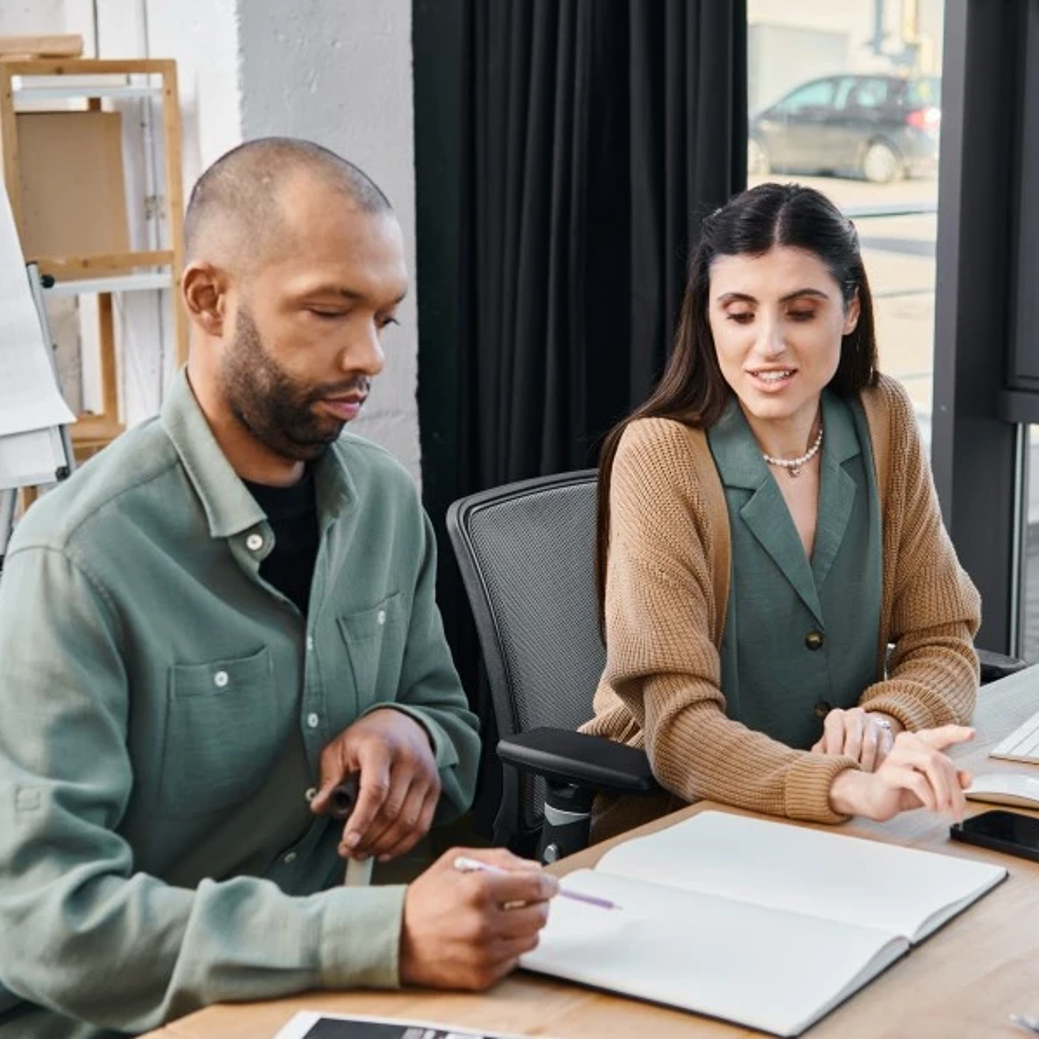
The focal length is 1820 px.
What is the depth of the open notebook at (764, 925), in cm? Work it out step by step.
Edge pixels: (522, 968), (1005, 871)
True size: about 36.4 cm
Apparent size = sqrt((1005 - 522)^2 + (968 - 871)^2) = 493 px
Distance from the camera = focal length * true size / apparent size = 1820 * 36.4 / 493 = 134.4 cm
